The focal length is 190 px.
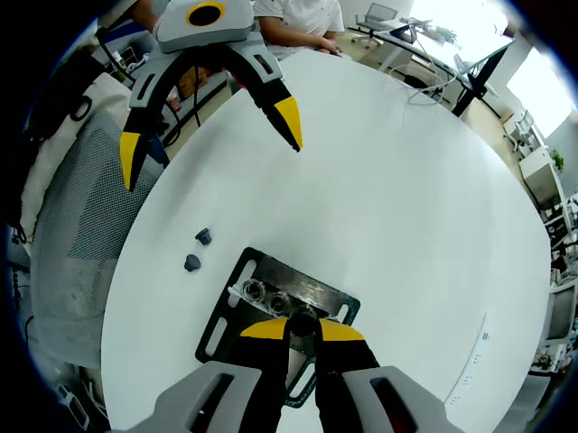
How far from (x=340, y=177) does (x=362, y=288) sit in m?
0.138

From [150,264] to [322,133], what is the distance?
0.997ft

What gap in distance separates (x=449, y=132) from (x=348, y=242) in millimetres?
370

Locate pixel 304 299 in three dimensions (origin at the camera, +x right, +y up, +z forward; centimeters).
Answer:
(0.5, -5.8, 15.1)

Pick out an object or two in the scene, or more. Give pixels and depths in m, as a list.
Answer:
- rubber stopper (302,322): 0.118 m
- vise (222,324): 0.179 m

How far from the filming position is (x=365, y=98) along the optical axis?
11.35 inches

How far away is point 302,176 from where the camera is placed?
0.232m

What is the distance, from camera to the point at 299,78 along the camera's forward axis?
11.80 inches

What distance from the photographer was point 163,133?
3.390 feet

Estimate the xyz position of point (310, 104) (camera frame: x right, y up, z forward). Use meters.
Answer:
(0.020, 0.211, 0.274)

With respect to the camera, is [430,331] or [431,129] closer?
[430,331]

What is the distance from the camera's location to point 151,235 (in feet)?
0.670

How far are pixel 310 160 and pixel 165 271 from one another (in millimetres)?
236

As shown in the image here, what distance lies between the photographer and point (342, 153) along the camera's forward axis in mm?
245

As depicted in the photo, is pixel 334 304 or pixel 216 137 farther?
pixel 216 137

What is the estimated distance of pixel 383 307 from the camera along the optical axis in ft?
0.630

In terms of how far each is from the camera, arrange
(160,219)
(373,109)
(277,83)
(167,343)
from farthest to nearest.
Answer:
(373,109)
(160,219)
(167,343)
(277,83)

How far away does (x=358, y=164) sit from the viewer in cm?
24.1
